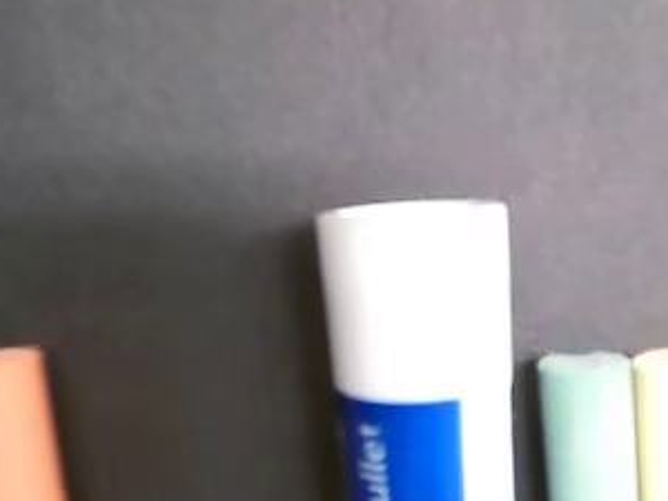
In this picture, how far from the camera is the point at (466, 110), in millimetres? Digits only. 78
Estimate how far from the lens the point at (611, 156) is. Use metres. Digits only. 0.077
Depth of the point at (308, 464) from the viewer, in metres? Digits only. 0.088
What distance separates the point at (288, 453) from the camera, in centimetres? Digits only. 8.8
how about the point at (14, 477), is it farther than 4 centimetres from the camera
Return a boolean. true
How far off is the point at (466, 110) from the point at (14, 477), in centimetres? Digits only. 6.0
